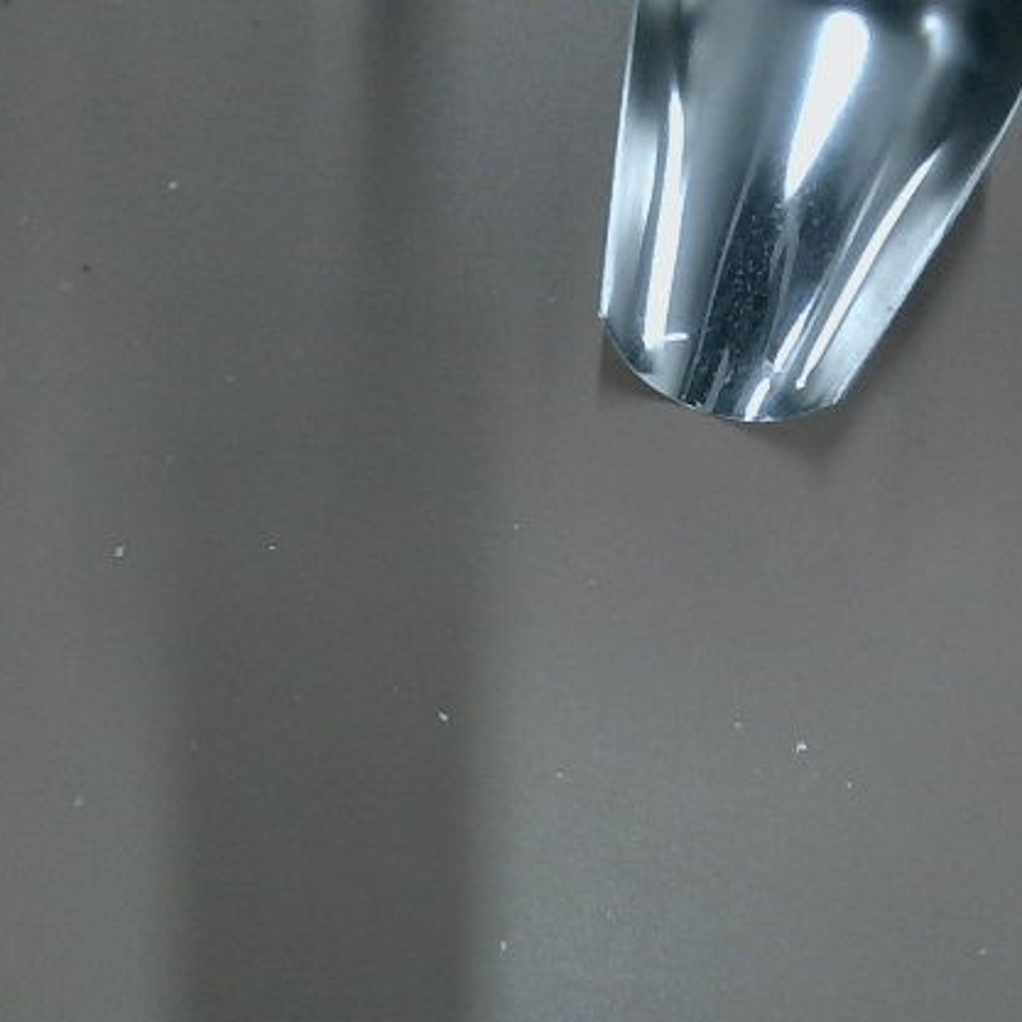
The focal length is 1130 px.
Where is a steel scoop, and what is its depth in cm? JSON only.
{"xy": [810, 140], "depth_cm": 28.4}
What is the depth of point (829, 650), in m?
0.323
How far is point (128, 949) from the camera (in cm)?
33.1
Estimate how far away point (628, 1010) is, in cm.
33.2
